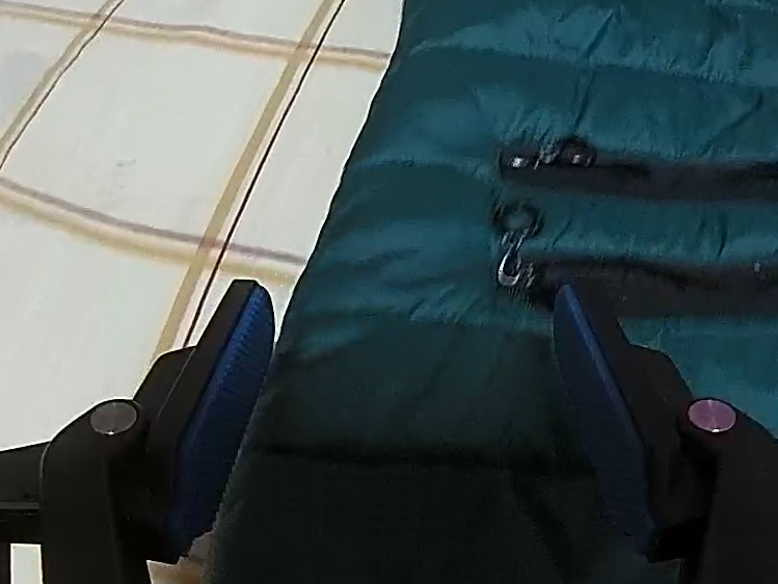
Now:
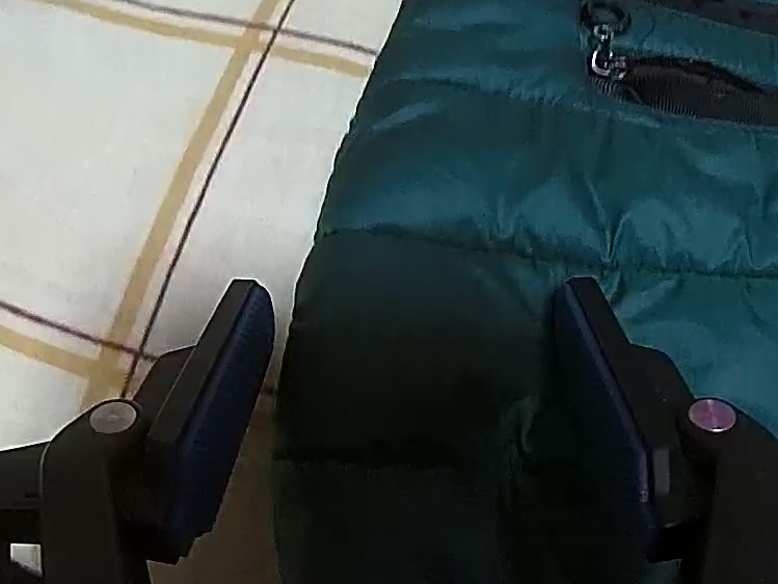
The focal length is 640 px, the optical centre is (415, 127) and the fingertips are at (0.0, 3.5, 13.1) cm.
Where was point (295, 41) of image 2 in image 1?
[240, 255]
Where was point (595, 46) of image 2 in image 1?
[503, 255]
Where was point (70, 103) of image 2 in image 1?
[53, 317]
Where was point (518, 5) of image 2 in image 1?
[430, 220]
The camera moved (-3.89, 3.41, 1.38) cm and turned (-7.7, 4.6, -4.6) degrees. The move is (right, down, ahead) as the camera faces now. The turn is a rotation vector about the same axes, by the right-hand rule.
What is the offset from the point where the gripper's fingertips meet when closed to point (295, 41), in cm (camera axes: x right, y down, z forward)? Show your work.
Match in image 1: (240, 255)
Lens distortion: small
With the camera's turn undone = (240, 255) rotated by (7.7, -4.6, 4.6) degrees = (180, 153)
Disparity in x = 180 − 295 = -115 px
Pixels from centre = 180 − 415 = -235 px
Depth = (focal length × move right − pixels from centre × move ahead) ÷ disparity = (640 × (-3.89) − (-235) × 1.38) ÷ (-115) = (-2489.6 − (-324.3)) ÷ (-115) = -2165.3 ÷ (-115) = 18.8 cm
Right of the camera = (x − centre x) × depth ÷ focal length = (295 − 415) × 18.8 ÷ 640 = -3.5 cm
Down from the camera = (y − centre y) × depth ÷ focal length = (41 − 127) × 18.8 ÷ 640 = -2.5 cm
From the fingertips = (right, down, depth) − fingertips = (-3.5, -2.5, 18.8) − (0.0, 3.5, 13.1) = (-3.5, -6.0, 5.7) cm
Is that point where the fingertips would close? no
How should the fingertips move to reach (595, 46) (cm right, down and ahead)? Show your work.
Match in image 1: (503, 255)
Lens distortion: small
With the camera's turn undone = (503, 255) rotated by (7.7, -4.6, 4.6) degrees = (443, 171)
Disparity in x = 443 − 595 = -152 px
Pixels from centre = 443 − 415 = 28 px
Depth = (focal length × move right − pixels from centre × move ahead) ÷ disparity = (640 × (-3.89) − 28 × 1.38) ÷ (-152) = (-2489.6 − 38.64) ÷ (-152) = -2528.24 ÷ (-152) = 16.6 cm
Right of the camera ≈ 4.8 cm
Down from the camera ≈ -2.2 cm
From the fingertips = (right, down, depth) − fingertips = (4.8, -2.2, 16.6) − (0.0, 3.5, 13.1) = (4.8, -5.7, 3.5) cm
Is that point where the fingertips would close? no
